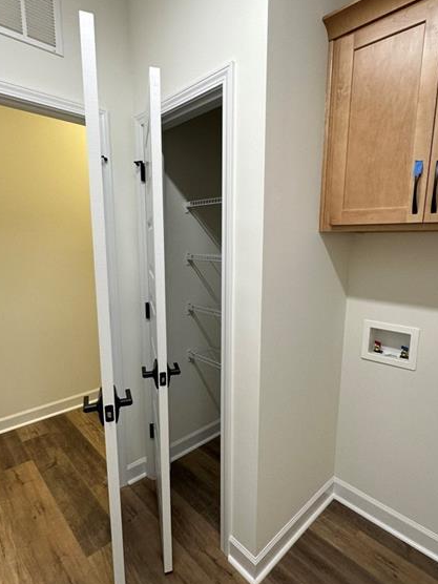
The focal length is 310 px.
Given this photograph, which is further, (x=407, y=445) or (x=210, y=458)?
(x=210, y=458)

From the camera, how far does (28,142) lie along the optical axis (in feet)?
8.04

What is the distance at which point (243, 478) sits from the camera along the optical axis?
1368 mm

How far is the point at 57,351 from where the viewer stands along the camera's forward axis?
9.10 ft

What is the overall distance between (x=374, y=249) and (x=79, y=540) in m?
2.11

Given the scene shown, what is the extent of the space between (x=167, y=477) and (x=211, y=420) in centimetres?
125

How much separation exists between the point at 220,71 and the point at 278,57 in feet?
0.75

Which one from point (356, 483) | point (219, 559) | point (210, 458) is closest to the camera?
point (219, 559)

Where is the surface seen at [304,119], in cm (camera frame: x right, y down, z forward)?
(34, -69, 125)

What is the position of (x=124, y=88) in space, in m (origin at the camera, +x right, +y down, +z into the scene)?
(-0.51, -1.10, 1.70)

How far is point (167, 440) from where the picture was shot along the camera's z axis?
1267 millimetres

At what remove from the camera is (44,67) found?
1.45 meters

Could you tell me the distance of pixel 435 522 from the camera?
4.79 ft

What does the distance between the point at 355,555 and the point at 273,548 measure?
422 mm

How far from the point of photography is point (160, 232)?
44.4 inches

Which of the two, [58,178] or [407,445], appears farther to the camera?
[58,178]

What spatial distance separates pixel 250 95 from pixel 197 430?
2165 mm

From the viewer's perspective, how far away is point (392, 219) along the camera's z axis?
3.97 feet

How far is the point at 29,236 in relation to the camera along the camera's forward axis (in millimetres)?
2548

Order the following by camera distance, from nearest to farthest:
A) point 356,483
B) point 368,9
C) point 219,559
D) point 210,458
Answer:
point 368,9, point 219,559, point 356,483, point 210,458

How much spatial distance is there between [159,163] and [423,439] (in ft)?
5.58

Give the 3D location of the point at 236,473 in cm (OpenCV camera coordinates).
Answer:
(8, 82, 140)
